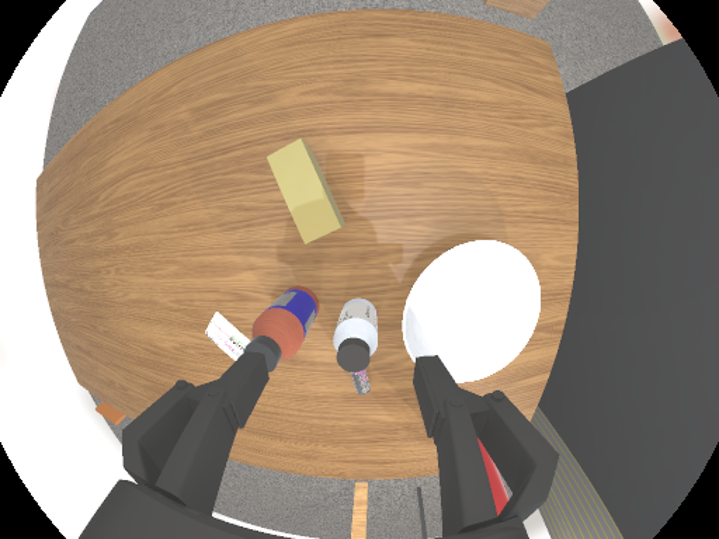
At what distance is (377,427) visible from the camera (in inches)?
13.78

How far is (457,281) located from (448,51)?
309 mm

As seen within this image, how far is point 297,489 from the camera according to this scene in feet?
5.718

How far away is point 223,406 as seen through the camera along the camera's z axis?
0.207ft

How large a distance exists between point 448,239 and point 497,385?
0.253 m

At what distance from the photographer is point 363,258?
0.951ft

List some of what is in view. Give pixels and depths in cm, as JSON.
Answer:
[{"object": "card", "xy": [226, 336], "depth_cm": 32.4}, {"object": "bowl", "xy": [473, 309], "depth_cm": 29.3}, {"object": "battery", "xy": [361, 382], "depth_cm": 30.5}, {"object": "block", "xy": [305, 191], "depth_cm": 23.0}, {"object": "bottle", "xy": [355, 334], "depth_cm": 22.2}]

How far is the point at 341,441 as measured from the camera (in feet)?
1.189

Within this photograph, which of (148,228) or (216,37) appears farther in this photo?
(216,37)

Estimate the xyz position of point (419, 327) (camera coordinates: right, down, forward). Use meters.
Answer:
(0.072, 0.070, 0.288)

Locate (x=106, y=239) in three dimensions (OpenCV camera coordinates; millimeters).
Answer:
(-502, -60, 304)

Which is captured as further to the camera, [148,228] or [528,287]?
[148,228]

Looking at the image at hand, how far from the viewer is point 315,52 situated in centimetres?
23.2

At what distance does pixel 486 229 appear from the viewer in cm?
27.4

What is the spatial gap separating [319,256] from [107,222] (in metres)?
0.448

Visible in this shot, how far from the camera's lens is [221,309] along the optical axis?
0.316 metres

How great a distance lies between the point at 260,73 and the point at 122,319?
522mm

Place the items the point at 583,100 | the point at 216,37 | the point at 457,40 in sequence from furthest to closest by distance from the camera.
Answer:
the point at 216,37
the point at 583,100
the point at 457,40
